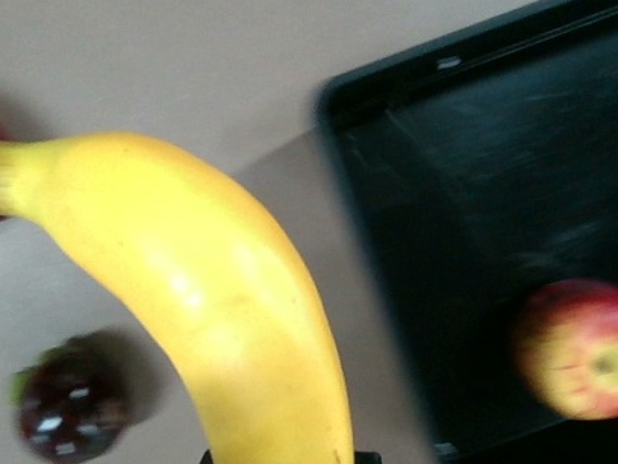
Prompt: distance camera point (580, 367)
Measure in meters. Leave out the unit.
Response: 0.279

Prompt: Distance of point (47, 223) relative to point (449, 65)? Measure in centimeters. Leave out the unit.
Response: 20.1

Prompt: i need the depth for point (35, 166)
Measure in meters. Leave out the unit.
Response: 0.133

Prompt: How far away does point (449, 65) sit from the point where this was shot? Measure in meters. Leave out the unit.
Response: 0.274

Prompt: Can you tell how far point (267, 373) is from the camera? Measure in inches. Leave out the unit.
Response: 4.7

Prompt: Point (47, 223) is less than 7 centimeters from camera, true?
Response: no

